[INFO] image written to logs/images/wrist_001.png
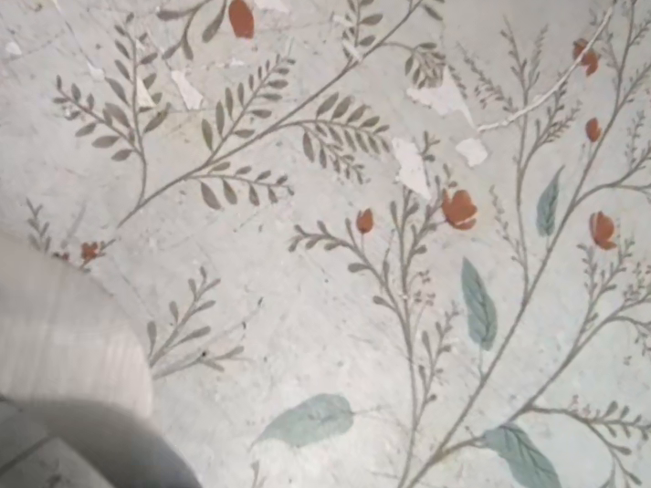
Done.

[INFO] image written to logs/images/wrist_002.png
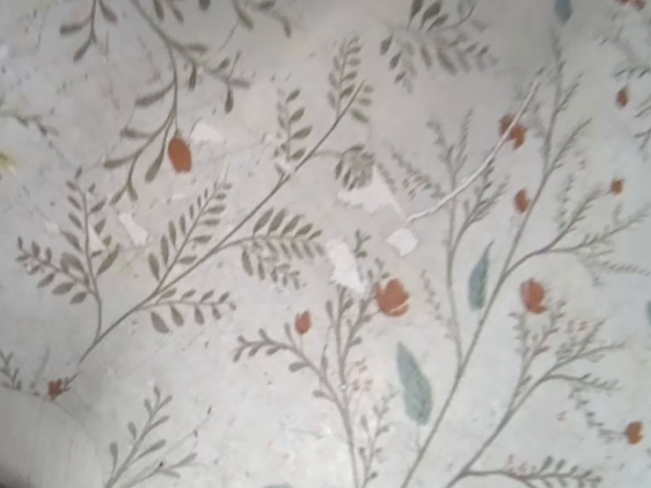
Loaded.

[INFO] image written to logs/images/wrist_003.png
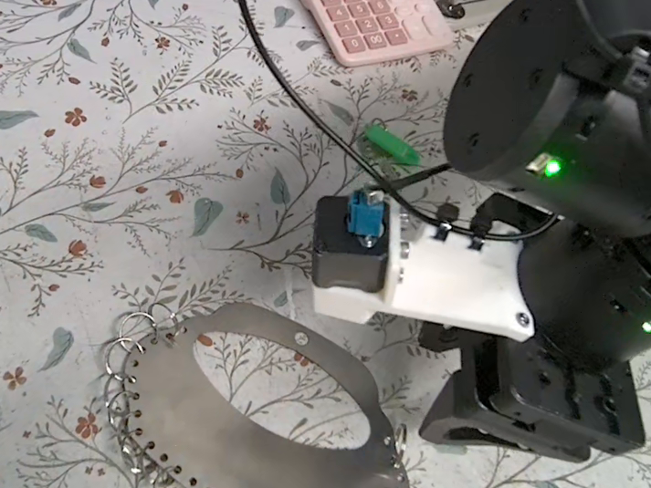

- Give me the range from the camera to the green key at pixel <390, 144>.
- ~49.1 cm
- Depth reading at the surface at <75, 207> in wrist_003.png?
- ~39.5 cm
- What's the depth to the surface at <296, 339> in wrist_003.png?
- ~39.0 cm
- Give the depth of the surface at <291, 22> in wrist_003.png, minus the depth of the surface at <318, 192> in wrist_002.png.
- 35.6 cm
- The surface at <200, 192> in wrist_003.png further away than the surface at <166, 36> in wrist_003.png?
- no
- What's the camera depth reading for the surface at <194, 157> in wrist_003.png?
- ~44.5 cm
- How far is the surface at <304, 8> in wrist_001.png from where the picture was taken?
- ~17.2 cm
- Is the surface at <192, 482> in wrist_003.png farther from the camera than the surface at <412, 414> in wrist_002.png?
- yes
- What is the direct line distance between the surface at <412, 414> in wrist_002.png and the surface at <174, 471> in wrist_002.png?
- ~7.7 cm
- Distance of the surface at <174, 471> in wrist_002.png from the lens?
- ~16.3 cm
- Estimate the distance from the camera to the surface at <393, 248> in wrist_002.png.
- ~20.9 cm
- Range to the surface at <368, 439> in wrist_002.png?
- ~19.2 cm
